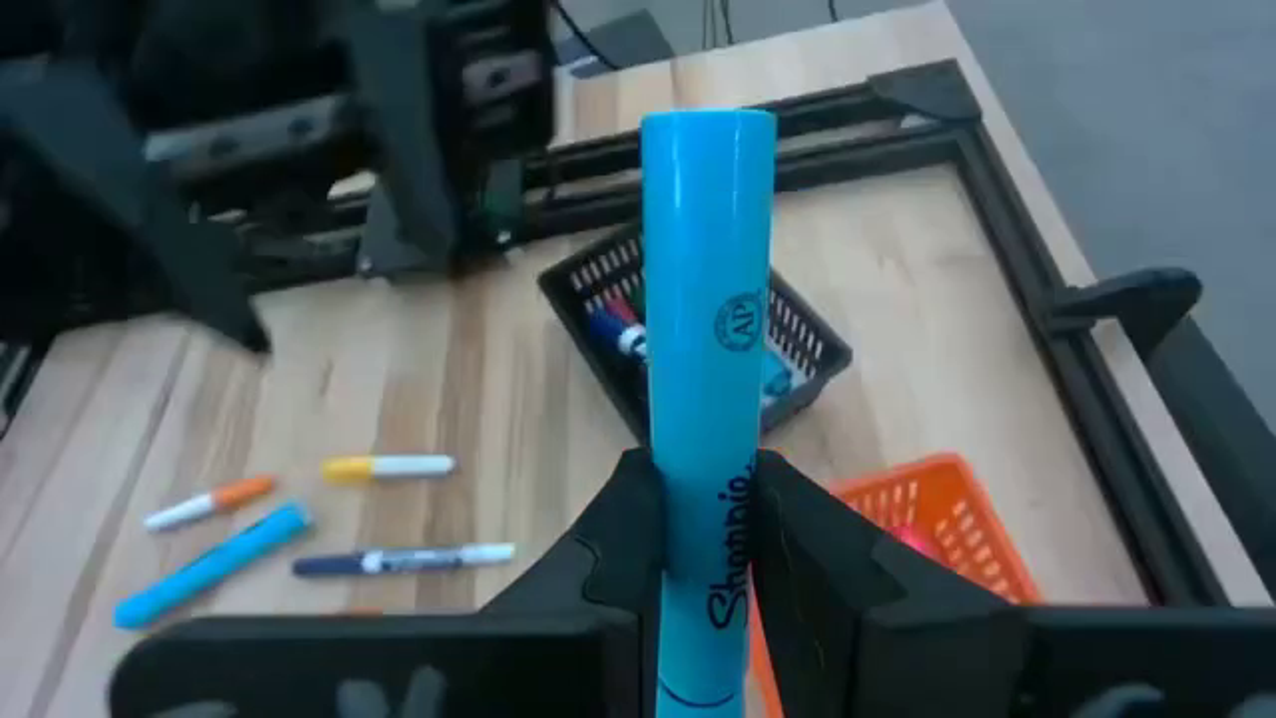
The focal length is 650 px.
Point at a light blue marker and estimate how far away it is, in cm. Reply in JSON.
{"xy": [706, 146], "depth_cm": 8.2}
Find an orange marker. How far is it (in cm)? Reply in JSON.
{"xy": [228, 497], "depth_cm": 40.6}
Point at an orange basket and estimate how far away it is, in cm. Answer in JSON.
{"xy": [924, 495], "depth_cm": 29.1}
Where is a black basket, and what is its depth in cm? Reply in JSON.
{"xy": [601, 272], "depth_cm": 40.4}
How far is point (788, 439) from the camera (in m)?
0.357
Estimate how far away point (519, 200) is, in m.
0.470
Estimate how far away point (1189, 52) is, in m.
1.543
